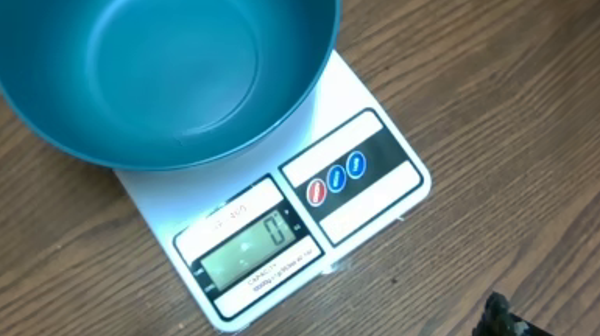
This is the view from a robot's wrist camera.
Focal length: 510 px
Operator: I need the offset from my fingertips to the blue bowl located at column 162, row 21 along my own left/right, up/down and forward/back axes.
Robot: Left: 4.6 cm, up: 1.0 cm, forward: 23.9 cm.
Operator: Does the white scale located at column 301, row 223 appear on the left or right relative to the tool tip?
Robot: Right.
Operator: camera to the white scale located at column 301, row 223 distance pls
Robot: 29.0 cm.
